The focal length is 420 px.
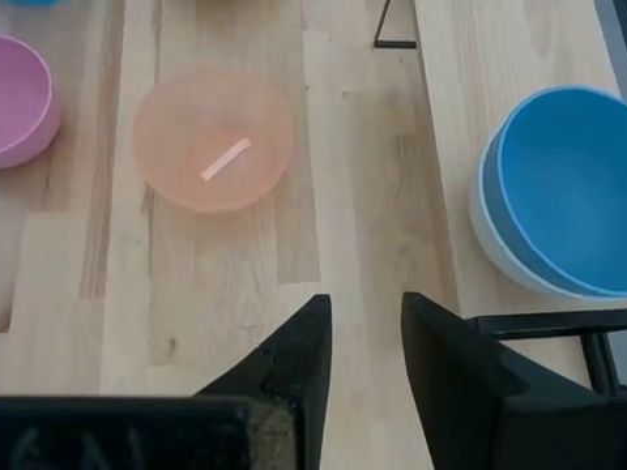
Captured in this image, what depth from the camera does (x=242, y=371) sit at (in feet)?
0.214

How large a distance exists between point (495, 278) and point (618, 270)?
0.084 m

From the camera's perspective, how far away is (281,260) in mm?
483

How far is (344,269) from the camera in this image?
0.485m

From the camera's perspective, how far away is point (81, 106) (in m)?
0.521

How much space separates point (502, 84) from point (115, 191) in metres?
0.430

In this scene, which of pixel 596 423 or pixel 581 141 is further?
pixel 581 141

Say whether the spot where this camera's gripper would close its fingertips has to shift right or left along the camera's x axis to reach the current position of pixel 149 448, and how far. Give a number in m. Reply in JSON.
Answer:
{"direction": "left", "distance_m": 0.027}

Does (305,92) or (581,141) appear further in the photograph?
(305,92)

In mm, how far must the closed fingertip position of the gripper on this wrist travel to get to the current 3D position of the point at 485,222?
208

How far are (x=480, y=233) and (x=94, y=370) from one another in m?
0.395

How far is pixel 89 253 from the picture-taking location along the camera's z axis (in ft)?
1.538

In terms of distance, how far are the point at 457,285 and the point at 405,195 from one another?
0.205m

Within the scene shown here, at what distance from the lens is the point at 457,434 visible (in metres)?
0.071

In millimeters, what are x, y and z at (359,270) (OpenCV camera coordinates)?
(53, 41, 486)

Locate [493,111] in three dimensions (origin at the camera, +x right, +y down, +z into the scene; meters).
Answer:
(0.168, -0.115, 0.390)

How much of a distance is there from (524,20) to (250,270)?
39.1cm

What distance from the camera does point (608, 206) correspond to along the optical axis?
0.321 meters

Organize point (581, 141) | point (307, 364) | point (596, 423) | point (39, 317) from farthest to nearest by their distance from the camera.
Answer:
point (39, 317) → point (581, 141) → point (307, 364) → point (596, 423)

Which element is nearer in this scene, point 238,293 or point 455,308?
point 455,308

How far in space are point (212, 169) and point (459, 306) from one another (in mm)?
326

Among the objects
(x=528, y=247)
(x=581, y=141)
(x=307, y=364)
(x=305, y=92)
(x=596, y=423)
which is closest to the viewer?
(x=596, y=423)

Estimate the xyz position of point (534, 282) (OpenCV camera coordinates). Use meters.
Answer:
(0.146, 0.032, 0.274)

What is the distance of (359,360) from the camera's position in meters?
0.456

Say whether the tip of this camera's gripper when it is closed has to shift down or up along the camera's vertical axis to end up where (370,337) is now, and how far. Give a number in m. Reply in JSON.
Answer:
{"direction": "down", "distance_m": 0.094}

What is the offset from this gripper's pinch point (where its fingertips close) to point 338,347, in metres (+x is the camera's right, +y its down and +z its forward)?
(0.015, 0.104, 0.350)

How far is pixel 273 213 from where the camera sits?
49.9cm
